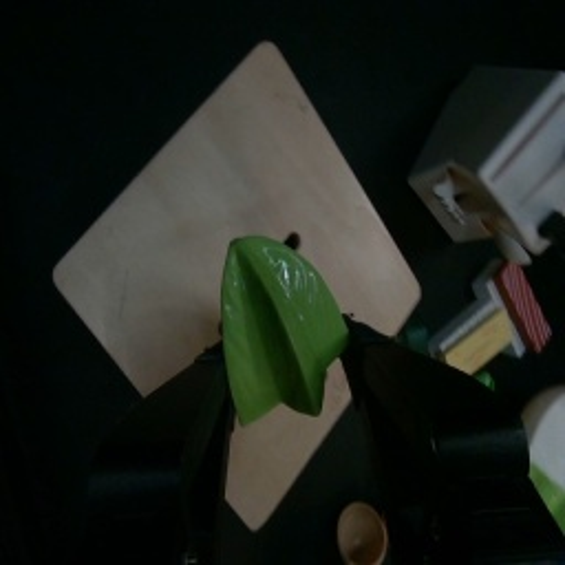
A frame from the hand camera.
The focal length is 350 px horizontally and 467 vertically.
<question>Pixel (x=513, y=466) to pixel (x=118, y=506), how far in centimetres?</question>
<answer>Just about 8.1 cm.</answer>
<question>how far between pixel (x=497, y=475) and pixel (x=521, y=466)
Measure in centimetres.</question>
<answer>I'd say 0.5 cm.</answer>
<question>What depth would a depth sensor at the camera report for pixel (x=129, y=499) in centimetres?</question>
<answer>Approximately 6.9 cm.</answer>
<question>Taking 10 cm as the threshold, is pixel (x=497, y=475) beyond it from the camera?</question>
<answer>no</answer>
<question>Along the viewing direction, how far away is pixel (x=122, y=475) in centimetres?</question>
<answer>About 6.9 cm from the camera.</answer>
<question>From the camera's point of view, is pixel (x=493, y=442) more than 20 cm away?</question>
<answer>no</answer>
<question>How long would a straight line from pixel (x=493, y=442) to pixel (x=122, y=475) be in centimetres?</question>
<answer>That's roughly 7.7 cm.</answer>
